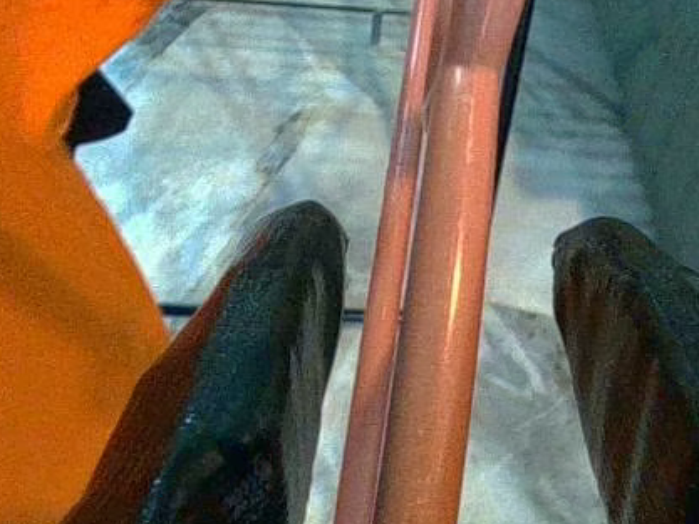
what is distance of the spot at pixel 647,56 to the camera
922 millimeters
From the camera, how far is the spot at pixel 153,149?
1007 millimeters
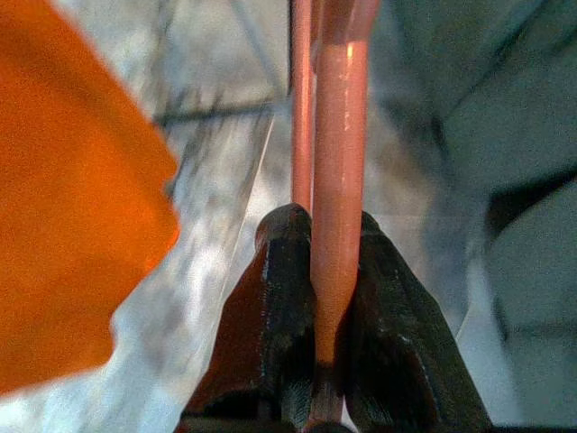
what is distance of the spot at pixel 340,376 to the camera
67 millimeters
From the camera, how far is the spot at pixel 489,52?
614 millimeters
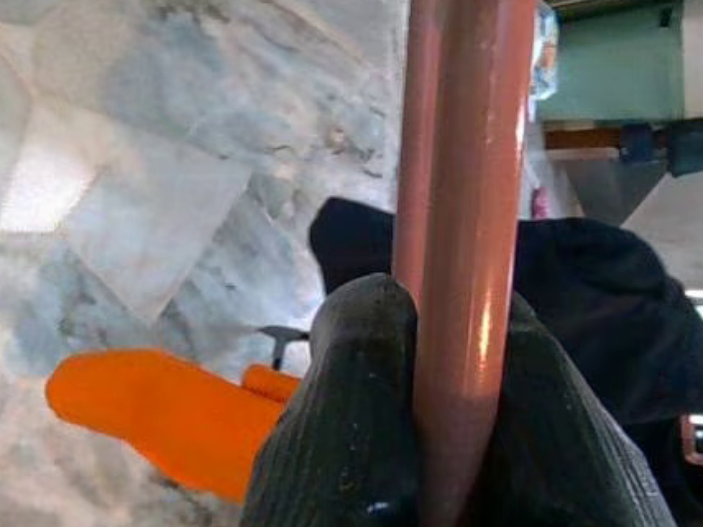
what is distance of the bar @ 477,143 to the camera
62 millimeters
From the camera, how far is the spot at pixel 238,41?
1096 millimeters
